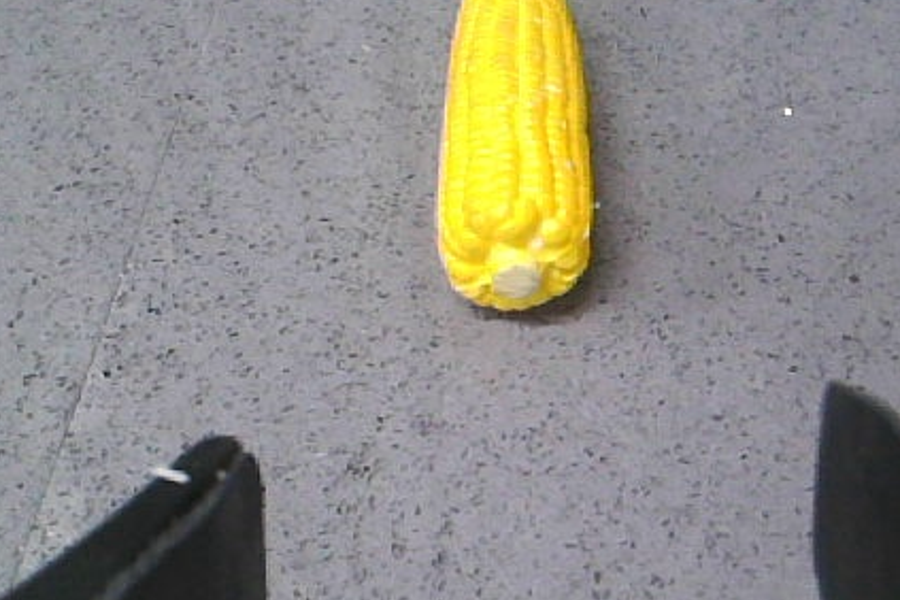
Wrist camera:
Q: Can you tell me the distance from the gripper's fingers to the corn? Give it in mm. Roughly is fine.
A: 189 millimeters.
